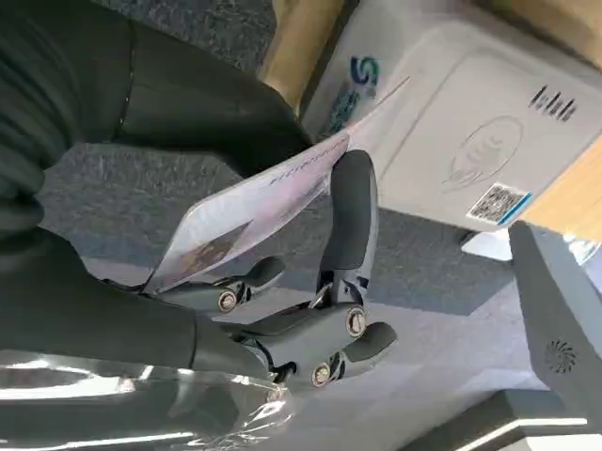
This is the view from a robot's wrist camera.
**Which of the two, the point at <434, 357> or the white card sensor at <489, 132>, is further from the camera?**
point at <434, 357>

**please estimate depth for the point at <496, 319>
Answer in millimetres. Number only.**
2007

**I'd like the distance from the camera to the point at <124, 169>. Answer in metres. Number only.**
1.085

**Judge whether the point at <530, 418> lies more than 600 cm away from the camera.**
No.

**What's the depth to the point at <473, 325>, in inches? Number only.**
79.4

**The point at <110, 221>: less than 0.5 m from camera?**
No.

